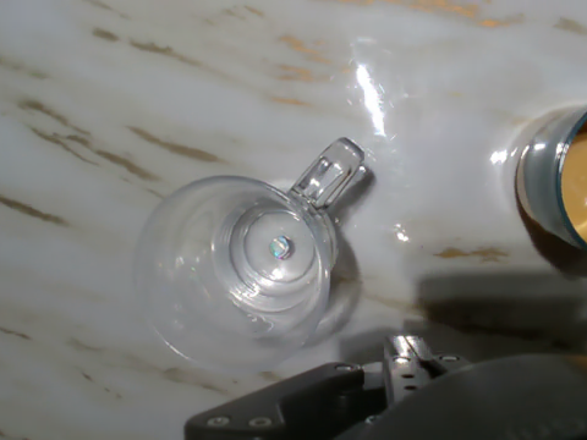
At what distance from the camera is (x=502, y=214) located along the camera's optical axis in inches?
13.73

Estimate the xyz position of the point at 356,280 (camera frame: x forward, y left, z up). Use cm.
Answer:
(37.0, -4.2, -4.1)

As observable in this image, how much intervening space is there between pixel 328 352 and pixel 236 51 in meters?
0.212

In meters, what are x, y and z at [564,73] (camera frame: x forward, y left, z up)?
(0.335, -0.166, 0.090)

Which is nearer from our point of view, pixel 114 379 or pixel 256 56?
pixel 256 56

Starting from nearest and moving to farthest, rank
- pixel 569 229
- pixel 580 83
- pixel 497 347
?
pixel 569 229 → pixel 580 83 → pixel 497 347

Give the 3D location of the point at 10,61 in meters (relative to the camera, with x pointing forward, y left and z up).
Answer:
(0.405, 0.202, 0.113)

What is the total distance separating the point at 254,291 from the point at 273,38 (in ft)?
0.560

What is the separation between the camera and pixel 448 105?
35.0cm

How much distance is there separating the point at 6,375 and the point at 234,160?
0.240 meters

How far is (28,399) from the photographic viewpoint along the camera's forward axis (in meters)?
0.423

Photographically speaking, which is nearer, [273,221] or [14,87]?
[273,221]

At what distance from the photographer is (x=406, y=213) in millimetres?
360

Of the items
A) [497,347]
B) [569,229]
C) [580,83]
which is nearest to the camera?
[569,229]

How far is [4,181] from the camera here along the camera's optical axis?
41.3 cm

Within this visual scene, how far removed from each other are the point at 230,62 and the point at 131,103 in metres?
0.076

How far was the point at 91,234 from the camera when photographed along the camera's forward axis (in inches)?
15.89

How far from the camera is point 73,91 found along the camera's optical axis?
397mm

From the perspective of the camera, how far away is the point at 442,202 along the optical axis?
355 mm

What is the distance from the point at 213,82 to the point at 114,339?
0.645 ft

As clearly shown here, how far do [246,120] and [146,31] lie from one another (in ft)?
0.304

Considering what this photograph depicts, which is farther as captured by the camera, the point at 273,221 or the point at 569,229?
the point at 273,221

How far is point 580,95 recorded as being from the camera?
335 mm
